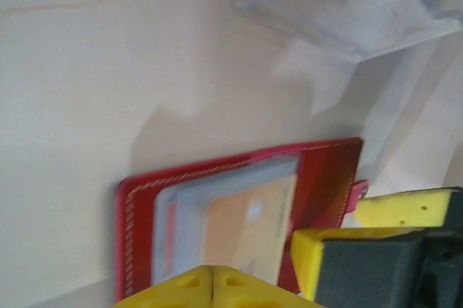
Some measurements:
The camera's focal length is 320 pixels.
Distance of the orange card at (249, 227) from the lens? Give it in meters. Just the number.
0.136
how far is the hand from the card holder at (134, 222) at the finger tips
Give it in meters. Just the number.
0.030
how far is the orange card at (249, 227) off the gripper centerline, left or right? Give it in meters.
0.016 to the right
